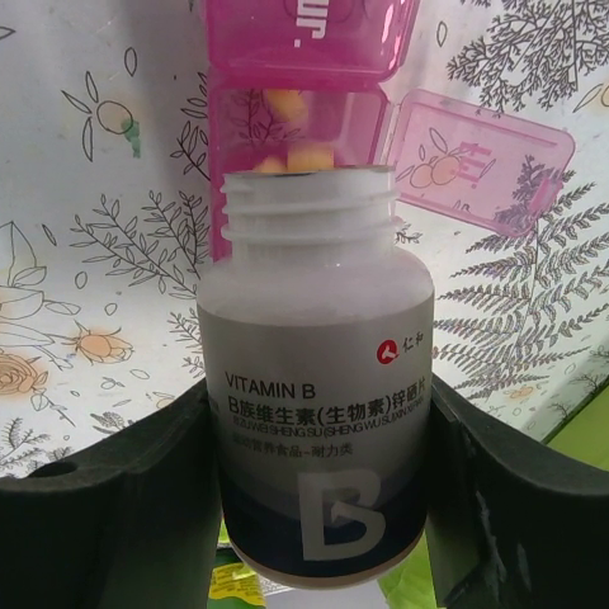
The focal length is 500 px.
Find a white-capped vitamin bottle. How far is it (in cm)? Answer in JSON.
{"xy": [316, 316], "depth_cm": 8.5}
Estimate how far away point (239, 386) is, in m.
0.09
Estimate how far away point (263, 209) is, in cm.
8.6
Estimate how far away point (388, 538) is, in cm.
10.5
